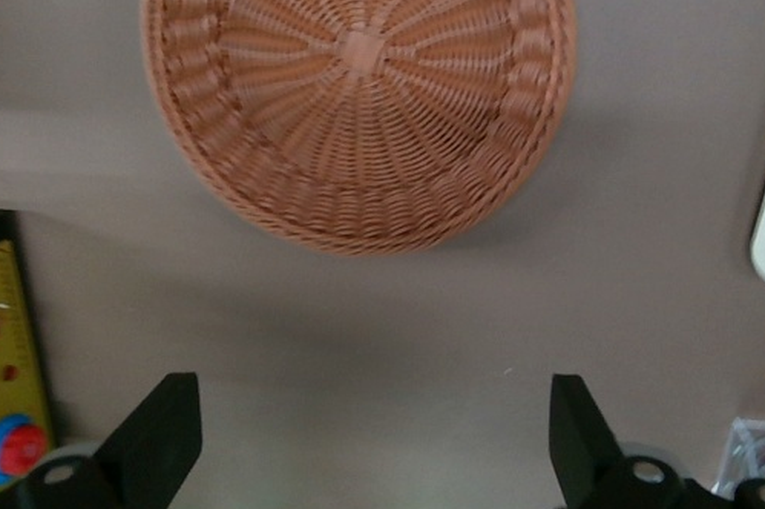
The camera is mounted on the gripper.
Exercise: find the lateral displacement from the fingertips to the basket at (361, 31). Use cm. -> left 3.2
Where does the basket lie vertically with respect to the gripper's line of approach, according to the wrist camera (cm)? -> up 12.3
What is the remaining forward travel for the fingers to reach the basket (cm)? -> 29.6
